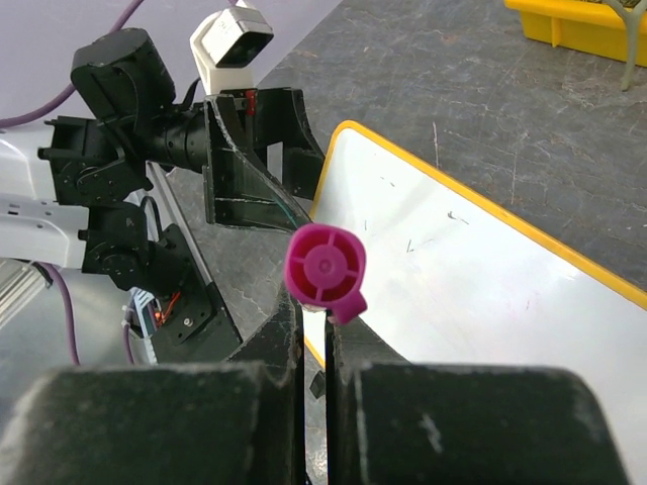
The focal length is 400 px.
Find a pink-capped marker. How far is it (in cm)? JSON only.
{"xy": [327, 257], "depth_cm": 7.8}
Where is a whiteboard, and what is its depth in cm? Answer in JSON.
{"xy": [468, 285], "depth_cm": 23.4}
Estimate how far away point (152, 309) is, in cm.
56.1
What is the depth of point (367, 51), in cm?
57.5
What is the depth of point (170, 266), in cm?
51.0
